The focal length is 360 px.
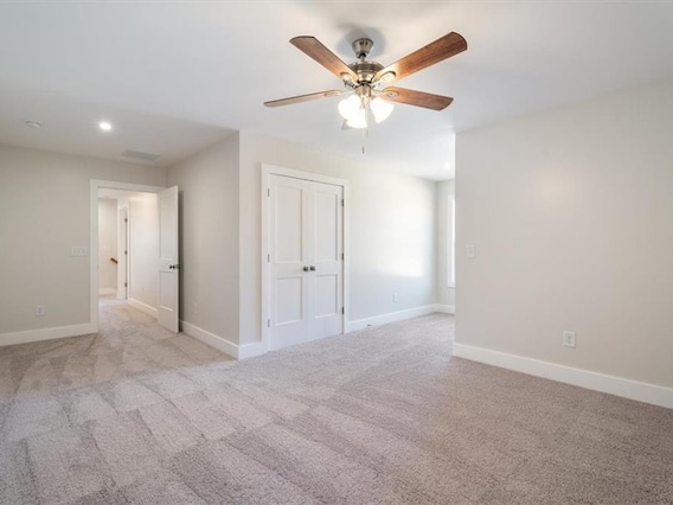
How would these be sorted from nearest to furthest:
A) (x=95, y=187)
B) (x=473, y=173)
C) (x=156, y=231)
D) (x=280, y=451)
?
(x=280, y=451), (x=473, y=173), (x=95, y=187), (x=156, y=231)

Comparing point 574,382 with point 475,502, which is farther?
point 574,382

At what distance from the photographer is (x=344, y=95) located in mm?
2854

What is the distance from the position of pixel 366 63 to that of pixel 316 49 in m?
0.55

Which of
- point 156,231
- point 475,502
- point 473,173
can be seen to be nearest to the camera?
point 475,502

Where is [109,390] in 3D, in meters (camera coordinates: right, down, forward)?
(-1.84, 1.12, 2.82)

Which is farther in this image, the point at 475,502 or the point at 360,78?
the point at 360,78

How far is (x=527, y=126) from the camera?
10.9 feet

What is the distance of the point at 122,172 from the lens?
4861 millimetres

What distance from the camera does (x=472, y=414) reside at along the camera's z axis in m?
2.49

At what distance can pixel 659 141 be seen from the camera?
105 inches

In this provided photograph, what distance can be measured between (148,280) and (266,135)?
3756 mm

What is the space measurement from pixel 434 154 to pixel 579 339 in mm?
2635

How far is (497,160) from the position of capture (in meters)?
3.52

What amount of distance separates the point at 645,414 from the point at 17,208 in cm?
639

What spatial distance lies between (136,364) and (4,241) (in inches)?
93.9

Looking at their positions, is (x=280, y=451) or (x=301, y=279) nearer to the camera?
(x=280, y=451)

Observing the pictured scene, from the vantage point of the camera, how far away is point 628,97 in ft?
9.16

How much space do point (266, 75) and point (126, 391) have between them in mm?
2658

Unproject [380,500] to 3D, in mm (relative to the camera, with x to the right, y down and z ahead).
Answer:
(199, 1127, 1624)

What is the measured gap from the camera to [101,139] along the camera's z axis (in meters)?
3.85

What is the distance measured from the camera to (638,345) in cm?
276

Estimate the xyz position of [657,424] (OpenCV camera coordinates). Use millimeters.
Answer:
(2068, 1115, 2375)
